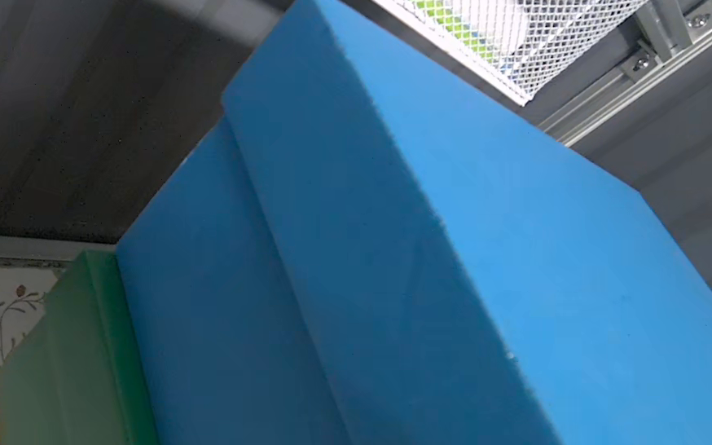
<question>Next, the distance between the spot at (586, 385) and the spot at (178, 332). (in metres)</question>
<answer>Close to 0.111 metres.</answer>
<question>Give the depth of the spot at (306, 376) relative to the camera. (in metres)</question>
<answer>Depth: 0.137 metres.</answer>
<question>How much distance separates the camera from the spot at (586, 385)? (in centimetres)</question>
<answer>That's 12.4 centimetres.</answer>
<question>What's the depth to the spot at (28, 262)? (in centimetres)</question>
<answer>Looks like 43.1 centimetres.</answer>
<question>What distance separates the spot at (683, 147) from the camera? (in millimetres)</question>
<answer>737 millimetres or so.</answer>
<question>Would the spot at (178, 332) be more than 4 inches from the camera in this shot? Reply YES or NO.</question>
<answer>YES</answer>
